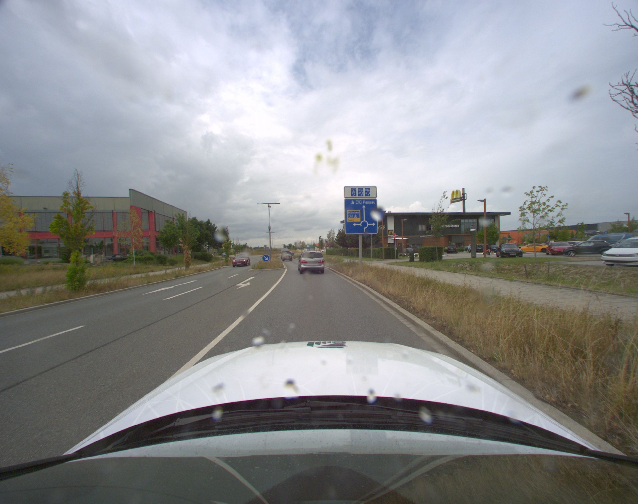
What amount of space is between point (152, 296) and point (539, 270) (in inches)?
867

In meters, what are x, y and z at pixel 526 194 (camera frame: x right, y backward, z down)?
(11.28, -13.27, -3.11)

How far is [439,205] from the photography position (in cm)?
2114

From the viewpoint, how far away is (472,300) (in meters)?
5.87

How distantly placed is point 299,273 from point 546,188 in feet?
49.0

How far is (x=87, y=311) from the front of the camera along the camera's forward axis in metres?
7.06

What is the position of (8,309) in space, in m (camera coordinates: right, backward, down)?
(-9.81, -7.43, 1.81)

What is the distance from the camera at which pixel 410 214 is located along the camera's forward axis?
5543 cm

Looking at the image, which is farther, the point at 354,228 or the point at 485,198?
the point at 485,198

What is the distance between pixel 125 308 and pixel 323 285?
23.0ft

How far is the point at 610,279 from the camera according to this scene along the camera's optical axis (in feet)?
39.0

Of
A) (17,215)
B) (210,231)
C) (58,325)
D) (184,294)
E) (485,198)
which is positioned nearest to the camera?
(58,325)

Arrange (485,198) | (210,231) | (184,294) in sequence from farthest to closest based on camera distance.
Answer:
(210,231), (485,198), (184,294)

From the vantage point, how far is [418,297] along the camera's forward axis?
23.3ft

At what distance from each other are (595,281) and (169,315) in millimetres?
19289

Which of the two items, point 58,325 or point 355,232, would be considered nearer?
point 58,325

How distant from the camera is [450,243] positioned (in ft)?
195

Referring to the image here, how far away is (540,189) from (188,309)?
1706 centimetres

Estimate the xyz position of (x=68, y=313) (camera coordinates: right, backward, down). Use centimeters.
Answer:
(-743, -696, 182)

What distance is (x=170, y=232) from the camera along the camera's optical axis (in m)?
33.5

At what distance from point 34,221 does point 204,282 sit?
10461 mm

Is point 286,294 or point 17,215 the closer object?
point 286,294

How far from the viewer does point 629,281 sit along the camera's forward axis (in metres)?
11.3
